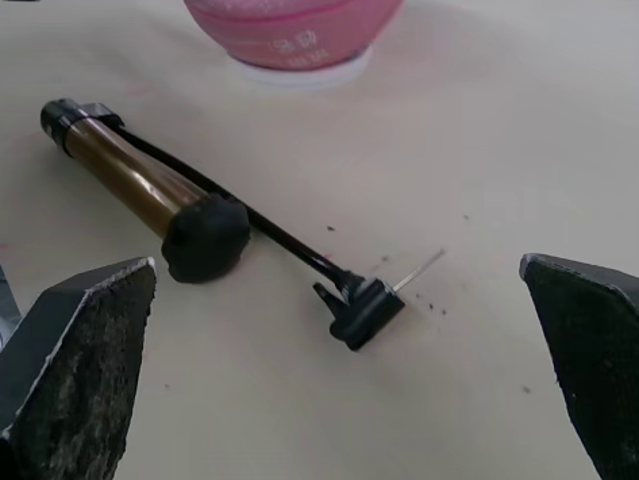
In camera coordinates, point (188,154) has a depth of 34.2 cm.
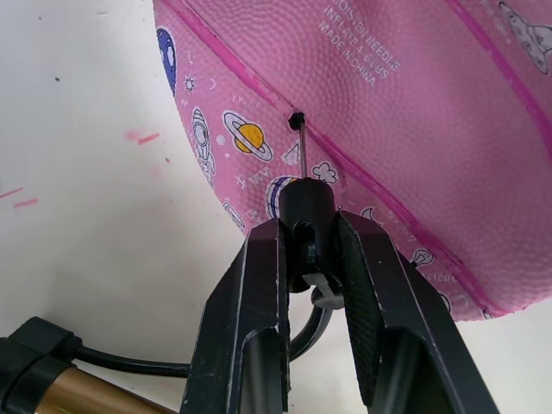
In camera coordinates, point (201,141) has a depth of 12.2 cm.
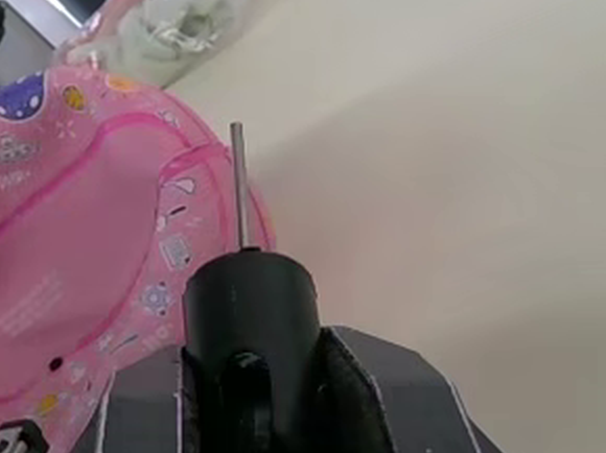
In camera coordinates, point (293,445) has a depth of 8.6 cm.
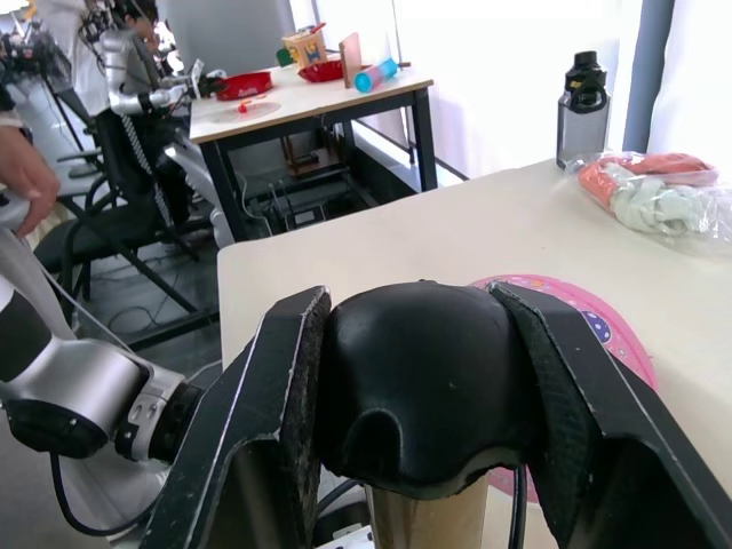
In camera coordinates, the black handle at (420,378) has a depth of 6.8 cm.
